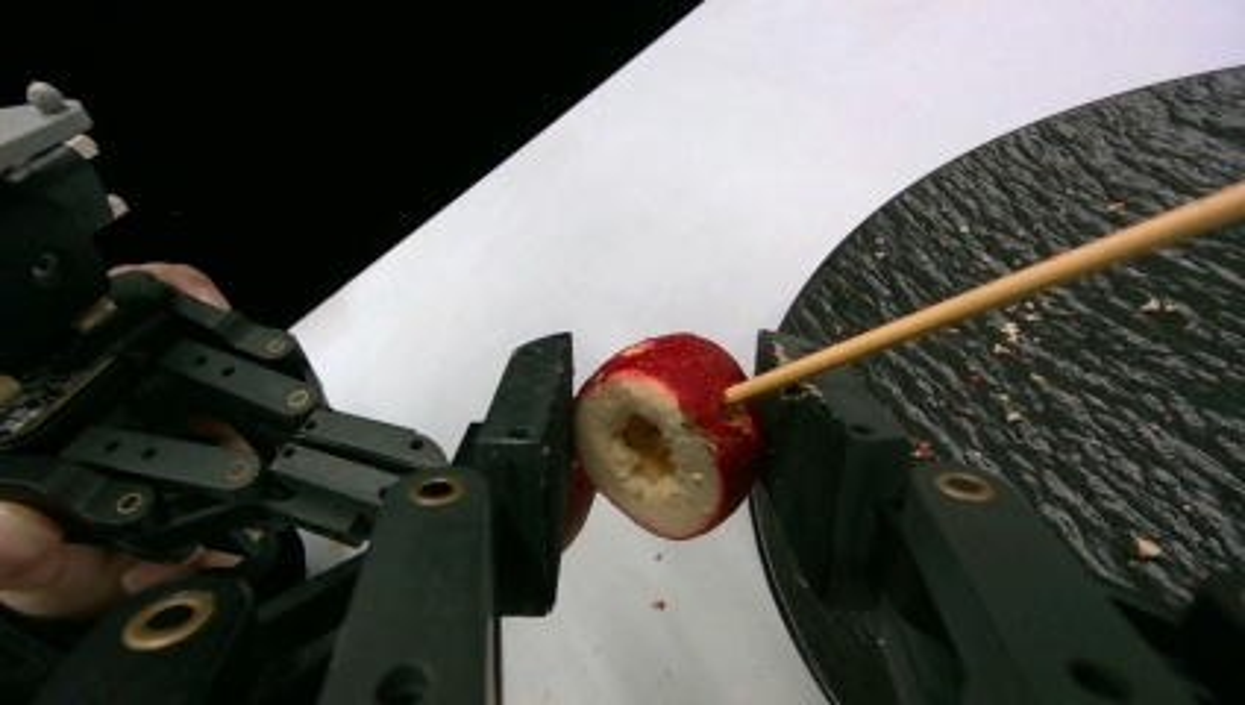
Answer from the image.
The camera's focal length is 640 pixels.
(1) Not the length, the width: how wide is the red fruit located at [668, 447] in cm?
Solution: The red fruit located at [668, 447]: about 2.8cm.
